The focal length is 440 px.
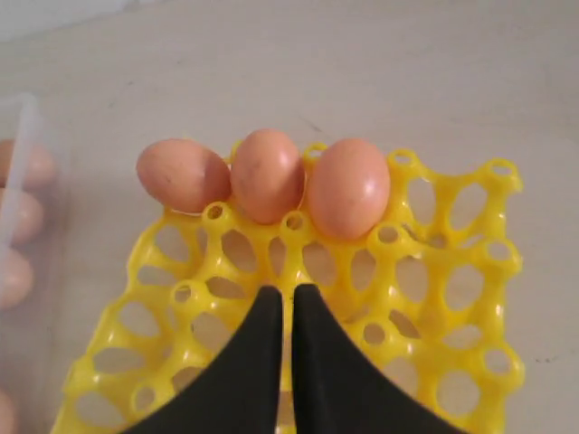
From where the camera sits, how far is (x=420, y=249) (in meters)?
0.227

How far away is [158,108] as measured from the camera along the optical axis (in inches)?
15.31

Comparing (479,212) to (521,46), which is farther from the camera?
(521,46)

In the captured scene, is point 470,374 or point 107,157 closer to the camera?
point 470,374

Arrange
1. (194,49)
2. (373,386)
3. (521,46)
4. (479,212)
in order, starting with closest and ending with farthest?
(373,386)
(479,212)
(521,46)
(194,49)

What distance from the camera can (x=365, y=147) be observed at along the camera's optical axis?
231 mm

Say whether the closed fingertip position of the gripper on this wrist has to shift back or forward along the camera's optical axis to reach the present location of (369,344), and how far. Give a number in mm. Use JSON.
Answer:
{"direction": "forward", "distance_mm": 90}

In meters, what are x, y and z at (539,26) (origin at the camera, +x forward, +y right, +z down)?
(0.334, 0.187, -0.128)

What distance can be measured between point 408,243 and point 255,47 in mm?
257

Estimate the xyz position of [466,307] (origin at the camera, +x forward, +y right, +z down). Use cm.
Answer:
(21.9, 8.7, 5.4)

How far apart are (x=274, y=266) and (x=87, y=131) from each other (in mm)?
235

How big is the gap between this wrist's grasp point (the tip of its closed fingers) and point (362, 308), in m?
0.116

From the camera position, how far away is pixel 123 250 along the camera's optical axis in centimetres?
31.4

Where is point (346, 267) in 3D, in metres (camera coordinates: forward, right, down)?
(0.240, 0.031, 0.037)

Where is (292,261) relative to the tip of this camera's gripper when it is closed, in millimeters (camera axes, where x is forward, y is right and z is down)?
(120, 3, 3)

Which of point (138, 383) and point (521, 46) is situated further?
point (521, 46)

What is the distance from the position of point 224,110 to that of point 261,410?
324 millimetres

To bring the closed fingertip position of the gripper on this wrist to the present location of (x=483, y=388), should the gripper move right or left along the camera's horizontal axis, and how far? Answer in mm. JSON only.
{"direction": "right", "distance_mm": 87}

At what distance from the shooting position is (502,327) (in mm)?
205

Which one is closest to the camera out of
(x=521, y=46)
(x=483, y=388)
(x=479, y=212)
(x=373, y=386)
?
(x=373, y=386)

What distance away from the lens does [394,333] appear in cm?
20.8

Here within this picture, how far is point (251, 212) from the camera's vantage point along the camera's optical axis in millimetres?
255

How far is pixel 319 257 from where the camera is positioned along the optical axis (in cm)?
26.8

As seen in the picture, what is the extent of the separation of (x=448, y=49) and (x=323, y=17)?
119 mm

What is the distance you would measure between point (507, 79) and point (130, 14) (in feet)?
1.255

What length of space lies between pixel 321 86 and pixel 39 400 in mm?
288

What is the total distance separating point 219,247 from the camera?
0.840ft
